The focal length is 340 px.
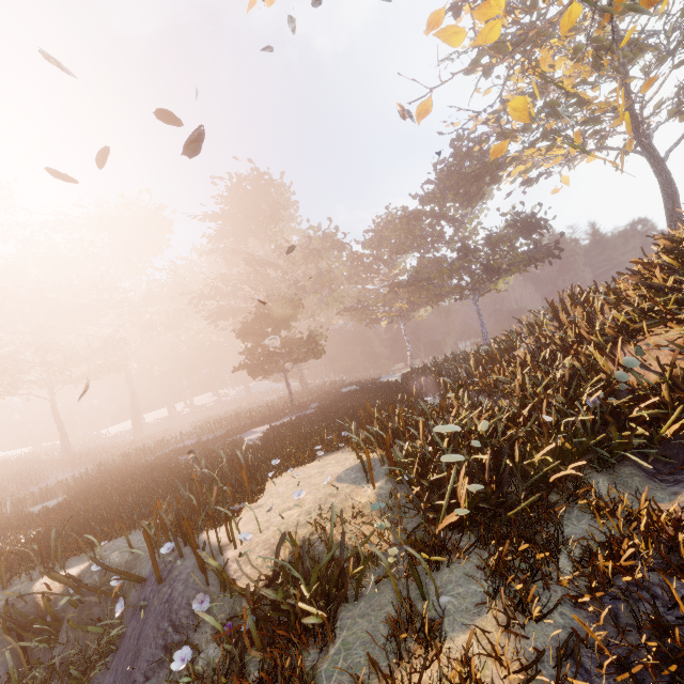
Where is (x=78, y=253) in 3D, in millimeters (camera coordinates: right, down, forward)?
(-37119, -12423, 48188)

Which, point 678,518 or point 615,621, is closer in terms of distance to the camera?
point 615,621

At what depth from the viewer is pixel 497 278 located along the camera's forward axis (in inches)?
1216

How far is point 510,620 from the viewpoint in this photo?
145 inches

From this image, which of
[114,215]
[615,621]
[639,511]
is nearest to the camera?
[615,621]

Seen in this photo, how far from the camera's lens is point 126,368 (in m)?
51.8

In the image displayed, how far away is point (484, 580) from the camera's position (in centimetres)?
438

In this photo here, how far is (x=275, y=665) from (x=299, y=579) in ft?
3.49

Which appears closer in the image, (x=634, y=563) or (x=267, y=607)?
(x=634, y=563)

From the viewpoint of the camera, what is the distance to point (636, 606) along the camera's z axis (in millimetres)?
3441

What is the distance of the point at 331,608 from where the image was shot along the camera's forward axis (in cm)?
500

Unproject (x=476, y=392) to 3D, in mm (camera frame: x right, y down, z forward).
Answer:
(4988, 1888, 12719)

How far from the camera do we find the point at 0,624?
6148 millimetres

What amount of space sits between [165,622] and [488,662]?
4.44m

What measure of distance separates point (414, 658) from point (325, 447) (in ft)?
23.1

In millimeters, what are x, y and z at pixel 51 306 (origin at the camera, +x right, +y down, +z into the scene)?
(-33381, -4119, 39344)

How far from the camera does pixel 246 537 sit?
19.6ft

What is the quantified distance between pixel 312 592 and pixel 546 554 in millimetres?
3140

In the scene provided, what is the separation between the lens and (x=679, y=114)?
2450 cm

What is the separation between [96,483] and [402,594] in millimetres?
19632

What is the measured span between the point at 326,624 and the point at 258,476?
16.8 feet

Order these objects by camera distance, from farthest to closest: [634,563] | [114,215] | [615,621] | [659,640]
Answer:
[114,215], [634,563], [615,621], [659,640]

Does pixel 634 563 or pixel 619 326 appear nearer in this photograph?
pixel 634 563
